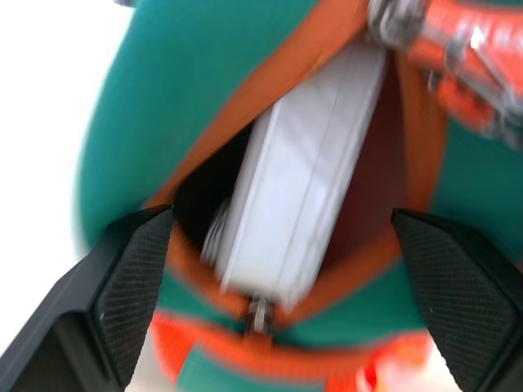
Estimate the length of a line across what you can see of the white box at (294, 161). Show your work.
Real size ≈ 6.9 cm
Edges: (248, 293), (331, 60)
Size in the image = sqrt((331 - 248)^2 + (293 - 60)^2) = 247 px
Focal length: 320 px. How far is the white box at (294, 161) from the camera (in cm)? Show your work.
Depth = focal length * real size / size in the image = 320 * 6.9 / 247 = 8.9 cm
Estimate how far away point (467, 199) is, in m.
0.08
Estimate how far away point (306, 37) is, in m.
0.07
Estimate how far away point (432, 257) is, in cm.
7.8
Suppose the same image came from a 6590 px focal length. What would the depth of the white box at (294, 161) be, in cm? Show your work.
Depth = focal length * real size / size in the image = 6590 * 6.9 / 247 = 184.1 cm
